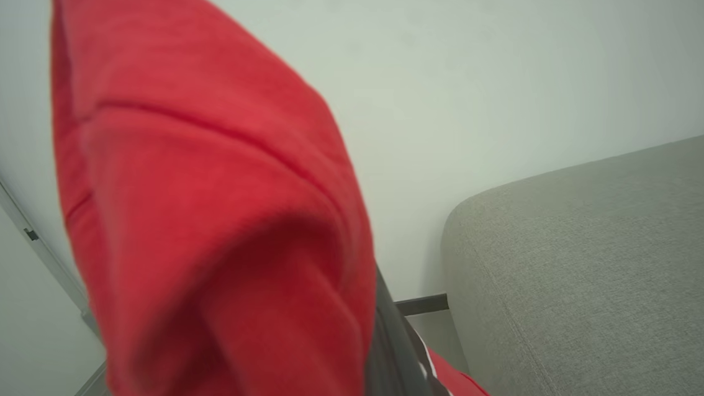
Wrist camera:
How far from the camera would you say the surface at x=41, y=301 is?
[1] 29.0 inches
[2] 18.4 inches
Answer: 1
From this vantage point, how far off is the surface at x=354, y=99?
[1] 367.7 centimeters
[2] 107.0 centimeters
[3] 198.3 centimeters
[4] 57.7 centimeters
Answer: 4
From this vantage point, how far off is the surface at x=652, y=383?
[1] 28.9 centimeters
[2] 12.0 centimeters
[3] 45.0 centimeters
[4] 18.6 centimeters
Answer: 4
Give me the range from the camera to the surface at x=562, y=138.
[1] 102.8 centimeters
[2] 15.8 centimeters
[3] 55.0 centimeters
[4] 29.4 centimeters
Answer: 3
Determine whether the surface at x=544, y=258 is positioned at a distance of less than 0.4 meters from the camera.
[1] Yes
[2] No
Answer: 1
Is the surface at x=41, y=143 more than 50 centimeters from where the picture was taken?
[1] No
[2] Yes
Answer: 2
